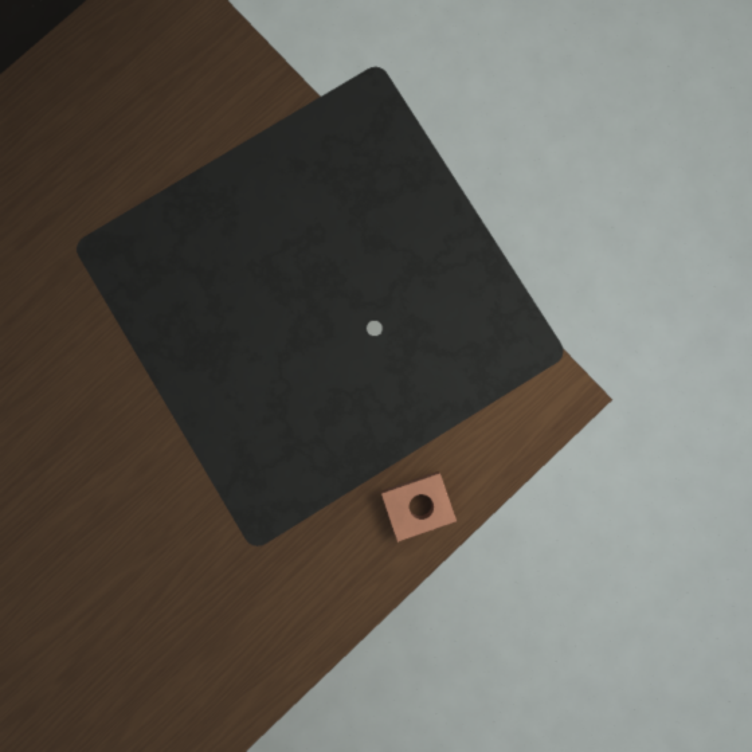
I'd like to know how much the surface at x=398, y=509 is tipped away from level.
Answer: about 0 degrees
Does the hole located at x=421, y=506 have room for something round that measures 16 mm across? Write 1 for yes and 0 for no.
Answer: 1
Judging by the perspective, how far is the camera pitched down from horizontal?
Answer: about 86 degrees
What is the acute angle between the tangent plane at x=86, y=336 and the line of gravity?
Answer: about 90 degrees
